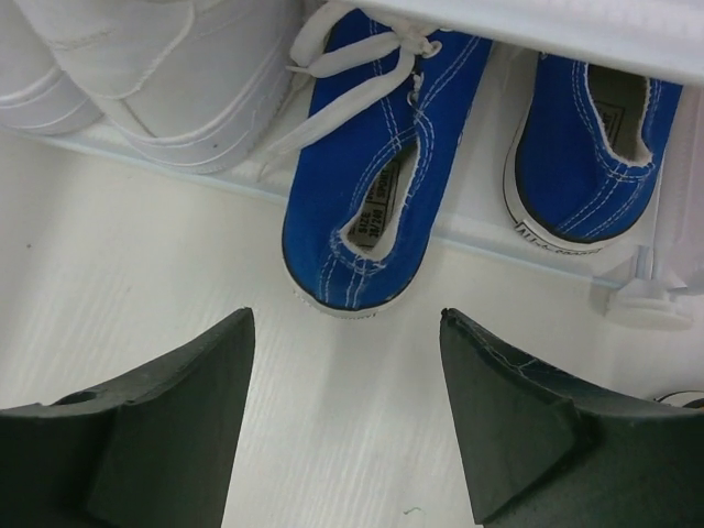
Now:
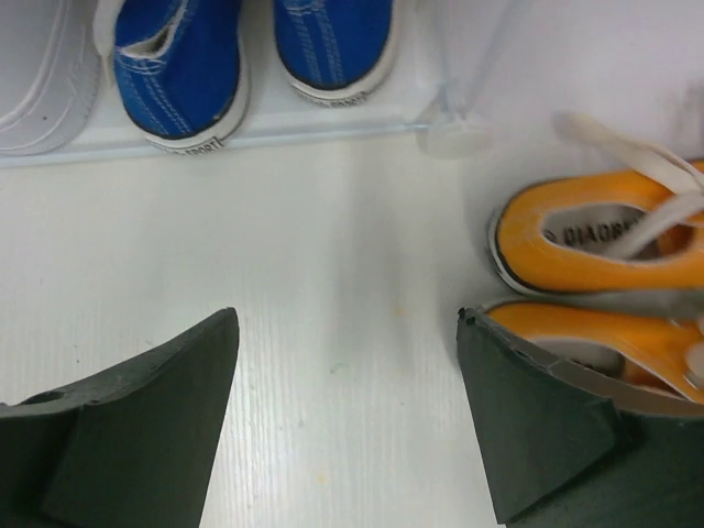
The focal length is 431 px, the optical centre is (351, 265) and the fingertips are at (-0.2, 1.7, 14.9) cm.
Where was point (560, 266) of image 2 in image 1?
out of view
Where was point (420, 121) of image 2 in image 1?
[611, 279]
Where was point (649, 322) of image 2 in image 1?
out of view
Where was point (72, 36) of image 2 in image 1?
[268, 80]
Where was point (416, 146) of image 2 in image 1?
[587, 298]
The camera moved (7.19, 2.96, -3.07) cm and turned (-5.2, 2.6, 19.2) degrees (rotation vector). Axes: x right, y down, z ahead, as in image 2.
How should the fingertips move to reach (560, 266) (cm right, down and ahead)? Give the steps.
In image 1: out of view, so can't triangulate
Estimated depth ≈ 20.5 cm
Right of the camera = (x - centre x) * depth / focal length = (560 - 351) * 20.5 / 431 = 9.9 cm
Down from the camera = (y - centre y) * depth / focal length = (266 - 265) * 20.5 / 431 = 0.0 cm
Offset = (right, down, depth) - fingertips = (9.9, 0.0, 20.5) - (-0.2, 1.7, 14.9) = (10.1, -1.7, 5.6) cm
Between the fingers? no
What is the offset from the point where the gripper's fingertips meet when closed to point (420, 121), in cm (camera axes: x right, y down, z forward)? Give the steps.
In image 1: (611, 279)
Lens distortion: small
Corrected for the turn = (611, 279) rotated by (5.2, -2.6, -19.2) degrees = (572, 159)
Parallax in x = 572 - 420 = 152 px
Pixels from centre = 572 - 351 = 221 px
Depth = (focal length * move right - pixels from centre * move ahead) / parallax = (431 * 7.19 - 221 * (-3.07)) / 152 = (3098.89 - (-678.47)) / 152 = 3777.36 / 152 = 24.9 cm
Right of the camera = (x - centre x) * depth / focal length = (420 - 351) * 24.9 / 431 = 4.0 cm
Down from the camera = (y - centre y) * depth / focal length = (121 - 265) * 24.9 / 431 = -8.3 cm
Offset = (right, down, depth) - fingertips = (4.0, -8.3, 24.9) - (-0.2, 1.7, 14.9) = (4.2, -10.0, 10.0) cm
Between the fingers? no
